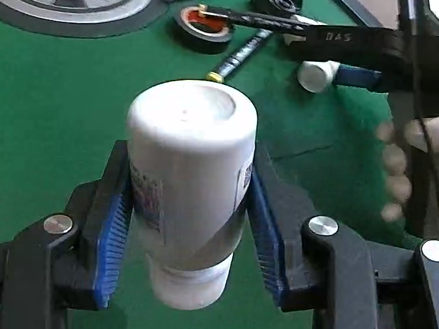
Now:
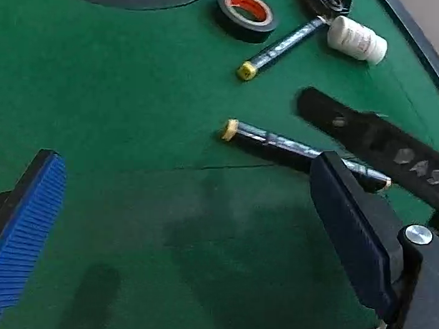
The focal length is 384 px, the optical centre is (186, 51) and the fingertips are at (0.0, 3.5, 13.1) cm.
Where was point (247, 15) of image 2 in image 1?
[205, 28]
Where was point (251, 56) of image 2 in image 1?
[215, 66]
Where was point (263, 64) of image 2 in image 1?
[228, 72]
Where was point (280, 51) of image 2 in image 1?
[242, 57]
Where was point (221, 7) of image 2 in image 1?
[179, 24]
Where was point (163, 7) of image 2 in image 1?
[123, 32]
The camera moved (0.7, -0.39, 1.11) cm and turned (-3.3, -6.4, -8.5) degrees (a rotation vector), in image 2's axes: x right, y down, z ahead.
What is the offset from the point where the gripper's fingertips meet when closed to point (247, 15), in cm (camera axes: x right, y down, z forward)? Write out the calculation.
Match in image 1: (205, 28)
Lens distortion: small
With the camera's turn undone = (205, 28) rotated by (3.3, 6.4, 8.5) degrees = (253, 12)
Parallax in x = 253 - 247 = 6 px, too small to triangulate
Depth ≈ 36.2 cm
Right of the camera = (x - centre x) · depth / focal length = (247 - 186) · 36.2 / 384 = 5.8 cm
Down from the camera = (y - centre y) · depth / focal length = (15 - 51) · 36.2 / 384 = -3.4 cm
From the fingertips = (right, down, depth) - fingertips = (5.8, -3.4, 36.2) - (0.0, 3.5, 13.1) = (5.8, -6.9, 23.1) cm
Would closing now pinch that exact spot? no
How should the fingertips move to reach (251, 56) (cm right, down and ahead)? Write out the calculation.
Match in image 1: (215, 66)
Lens distortion: small
With the camera's turn undone = (215, 66) rotated by (3.3, 6.4, 8.5) degrees = (258, 51)
Parallax in x = 258 - 251 = 7 px, too small to triangulate
Depth ≈ 33.2 cm
Right of the camera = (x - centre x) · depth / focal length = (251 - 186) · 33.2 / 384 = 5.6 cm
Down from the camera = (y - centre y) · depth / focal length = (56 - 51) · 33.2 / 384 = 0.4 cm
From the fingertips = (right, down, depth) - fingertips = (5.6, 0.4, 33.2) - (0.0, 3.5, 13.1) = (5.6, -3.1, 20.1) cm
Would closing now pinch that exact spot? no
